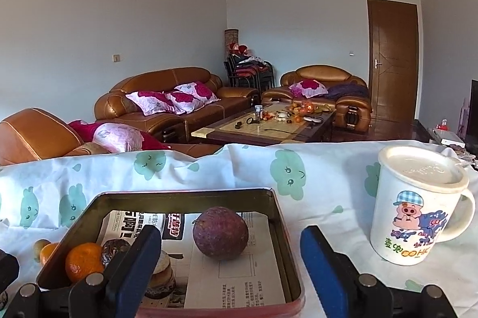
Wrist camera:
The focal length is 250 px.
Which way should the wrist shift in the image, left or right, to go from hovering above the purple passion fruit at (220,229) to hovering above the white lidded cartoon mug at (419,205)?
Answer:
right
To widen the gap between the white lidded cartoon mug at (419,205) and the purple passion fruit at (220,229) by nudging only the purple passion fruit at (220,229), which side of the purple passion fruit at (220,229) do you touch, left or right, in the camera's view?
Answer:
right
